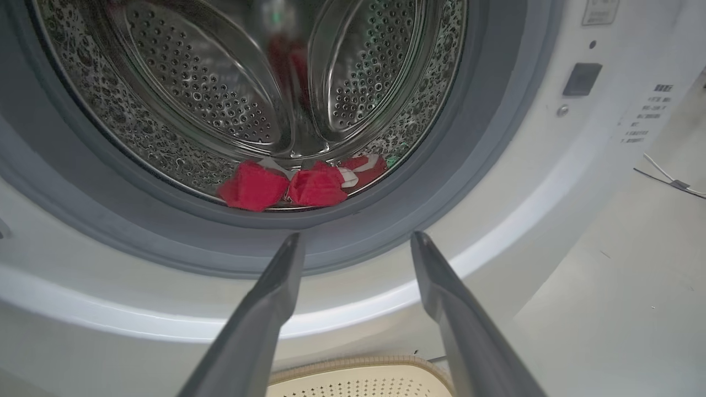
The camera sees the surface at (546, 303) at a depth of 0.52 metres.
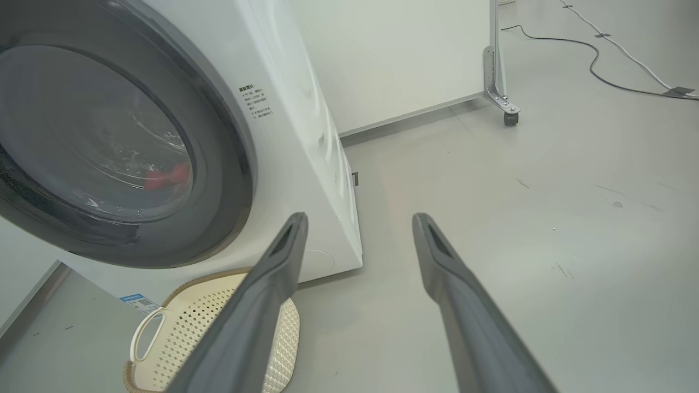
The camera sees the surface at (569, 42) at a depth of 1.21 metres.
